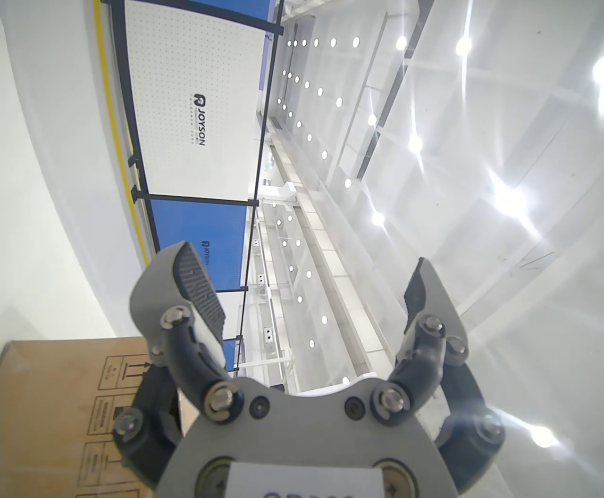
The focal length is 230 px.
Along the viewing direction, how far away is the point at (x=200, y=48)?
about 5.0 feet
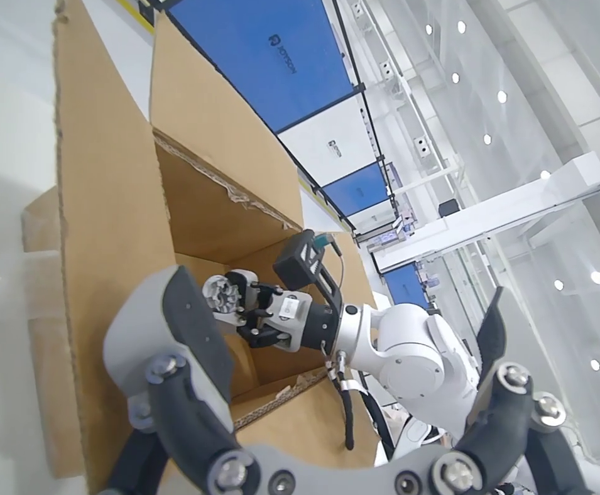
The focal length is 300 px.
Along the viewing direction, how far away is the point at (x=379, y=215)?
about 18.2 feet
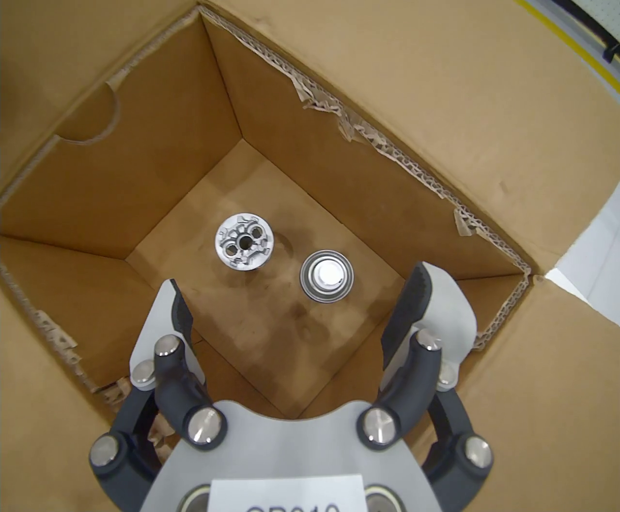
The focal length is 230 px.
Along the viewing direction, how far away is the spray can at (x=326, y=275)?
about 0.6 feet
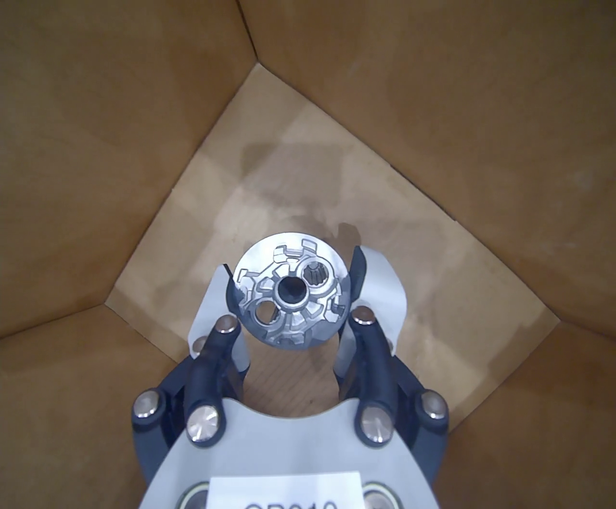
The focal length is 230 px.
Along the viewing direction, how far away is the bare box floor at (x=298, y=159)?
about 0.5 feet
